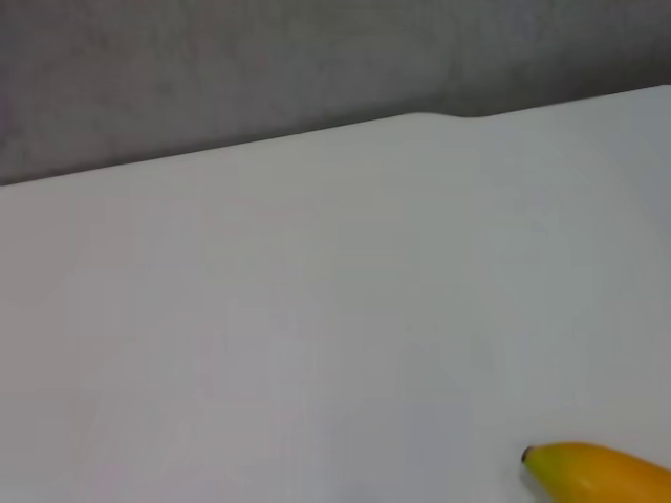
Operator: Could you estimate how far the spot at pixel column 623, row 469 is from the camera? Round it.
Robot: 30 centimeters or so.
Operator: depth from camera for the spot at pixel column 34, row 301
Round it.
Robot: Somewhere near 47 centimeters.
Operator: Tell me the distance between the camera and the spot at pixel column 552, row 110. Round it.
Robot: Close to 52 centimeters.
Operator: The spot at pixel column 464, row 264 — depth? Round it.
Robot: About 43 centimeters.
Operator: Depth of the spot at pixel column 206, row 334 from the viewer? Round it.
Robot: 43 centimeters, roughly.
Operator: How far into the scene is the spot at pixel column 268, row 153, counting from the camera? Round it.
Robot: It's about 55 centimeters away.
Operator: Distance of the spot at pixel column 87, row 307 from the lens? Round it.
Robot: About 46 centimeters.
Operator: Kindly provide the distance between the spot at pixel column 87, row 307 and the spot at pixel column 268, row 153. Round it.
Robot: Looks like 19 centimeters.
